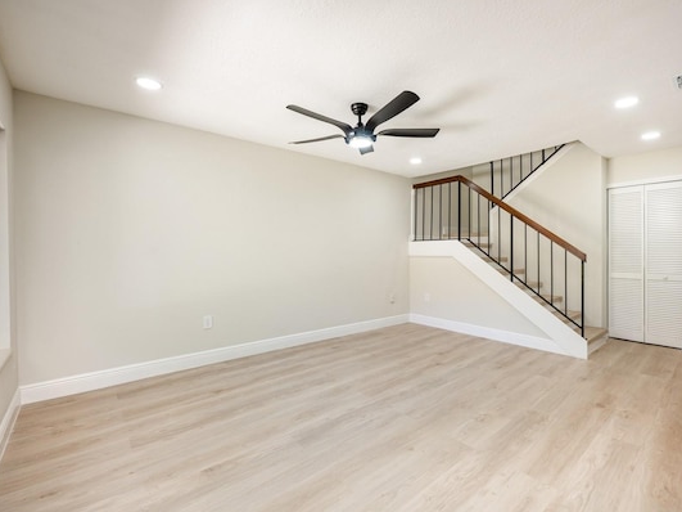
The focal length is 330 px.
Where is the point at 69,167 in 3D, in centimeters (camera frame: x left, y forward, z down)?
(220, 286, -72)

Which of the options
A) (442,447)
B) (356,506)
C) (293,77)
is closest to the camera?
(356,506)

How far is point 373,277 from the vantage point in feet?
16.2

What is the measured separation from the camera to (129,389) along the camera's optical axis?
116 inches

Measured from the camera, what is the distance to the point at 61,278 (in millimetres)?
2852

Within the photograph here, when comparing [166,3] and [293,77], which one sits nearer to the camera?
[166,3]

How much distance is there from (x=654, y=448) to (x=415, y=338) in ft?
8.63

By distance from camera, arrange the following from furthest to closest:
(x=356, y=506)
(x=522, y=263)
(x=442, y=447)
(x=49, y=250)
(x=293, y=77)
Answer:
(x=522, y=263) > (x=49, y=250) > (x=293, y=77) > (x=442, y=447) > (x=356, y=506)

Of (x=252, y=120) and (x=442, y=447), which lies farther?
(x=252, y=120)

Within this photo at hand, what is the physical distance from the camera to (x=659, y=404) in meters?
2.38

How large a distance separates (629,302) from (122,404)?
18.1 feet

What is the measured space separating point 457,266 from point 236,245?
9.82 ft

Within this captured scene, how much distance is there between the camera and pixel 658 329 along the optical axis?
3.76 metres

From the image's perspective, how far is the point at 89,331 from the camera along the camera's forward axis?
2955 millimetres

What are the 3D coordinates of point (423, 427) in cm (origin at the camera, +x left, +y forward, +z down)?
(-56, 220, 115)

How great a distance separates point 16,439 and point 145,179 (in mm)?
2085

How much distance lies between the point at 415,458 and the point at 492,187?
4.46m

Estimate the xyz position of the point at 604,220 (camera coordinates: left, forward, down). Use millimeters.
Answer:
(-3467, 4077, -466)

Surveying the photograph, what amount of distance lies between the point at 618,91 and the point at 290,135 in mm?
2904

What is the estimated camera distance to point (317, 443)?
6.82ft

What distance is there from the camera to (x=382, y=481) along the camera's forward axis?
1.70 meters

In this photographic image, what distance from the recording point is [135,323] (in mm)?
3143

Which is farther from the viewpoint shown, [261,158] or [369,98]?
[261,158]
